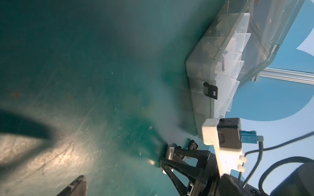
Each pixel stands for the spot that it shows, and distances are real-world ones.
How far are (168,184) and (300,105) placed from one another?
2.242ft

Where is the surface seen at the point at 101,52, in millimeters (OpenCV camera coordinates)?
(-45, -34, 104)

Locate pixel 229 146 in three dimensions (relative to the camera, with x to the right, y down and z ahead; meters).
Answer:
(0.093, 0.058, 0.172)

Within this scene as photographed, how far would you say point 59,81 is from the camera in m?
0.088

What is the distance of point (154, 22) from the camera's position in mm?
138

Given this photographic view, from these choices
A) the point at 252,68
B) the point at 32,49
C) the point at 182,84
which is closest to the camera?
the point at 32,49

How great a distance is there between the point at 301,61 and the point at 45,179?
2.745ft

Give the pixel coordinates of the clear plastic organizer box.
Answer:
(202, 98)

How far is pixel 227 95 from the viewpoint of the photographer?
292 mm

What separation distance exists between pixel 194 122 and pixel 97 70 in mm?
296

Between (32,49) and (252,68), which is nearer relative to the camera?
(32,49)

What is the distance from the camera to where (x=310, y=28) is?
1.401 ft

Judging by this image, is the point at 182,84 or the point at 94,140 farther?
the point at 182,84

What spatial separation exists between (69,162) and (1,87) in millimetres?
72

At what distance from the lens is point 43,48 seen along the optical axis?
7.6cm

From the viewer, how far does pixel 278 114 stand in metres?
0.626

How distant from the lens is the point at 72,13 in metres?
0.082

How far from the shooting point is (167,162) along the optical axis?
247mm
